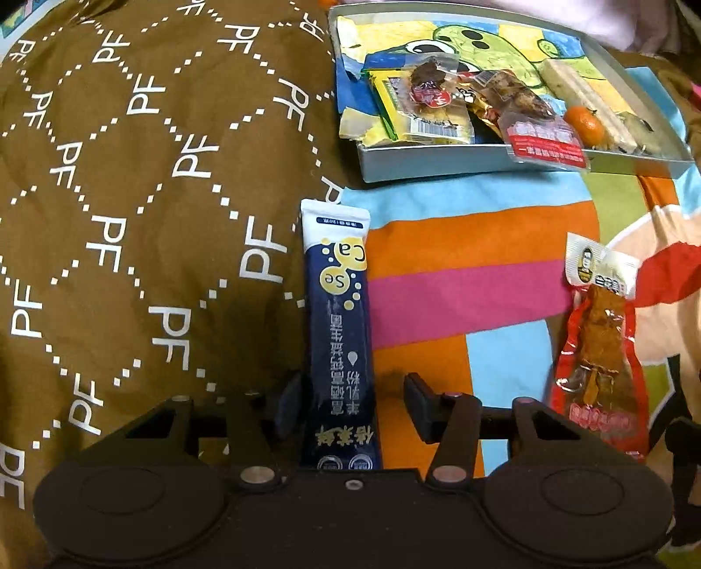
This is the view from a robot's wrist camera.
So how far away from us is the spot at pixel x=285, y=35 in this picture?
About 0.175 meters
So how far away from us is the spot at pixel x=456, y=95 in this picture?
About 0.206 meters
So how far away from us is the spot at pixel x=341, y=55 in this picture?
About 0.237 meters
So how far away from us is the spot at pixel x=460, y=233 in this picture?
About 0.201 meters
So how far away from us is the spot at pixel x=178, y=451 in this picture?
About 0.063 meters
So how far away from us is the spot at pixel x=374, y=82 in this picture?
About 0.224 meters
